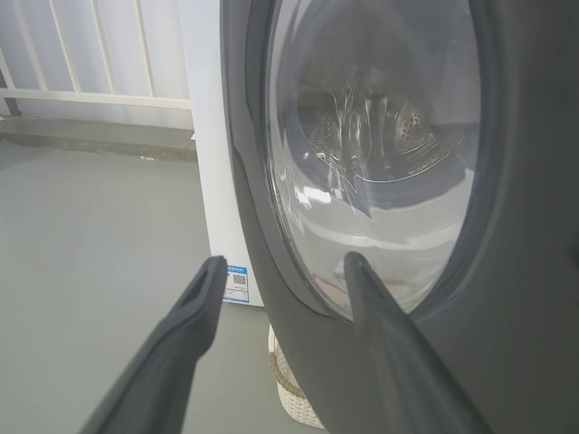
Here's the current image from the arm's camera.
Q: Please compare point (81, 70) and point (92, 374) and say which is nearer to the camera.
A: point (92, 374)
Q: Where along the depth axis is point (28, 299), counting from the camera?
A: 638 millimetres
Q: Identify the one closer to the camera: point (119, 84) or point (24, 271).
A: point (24, 271)
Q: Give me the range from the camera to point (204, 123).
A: 438 millimetres
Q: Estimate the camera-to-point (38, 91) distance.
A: 1182 millimetres
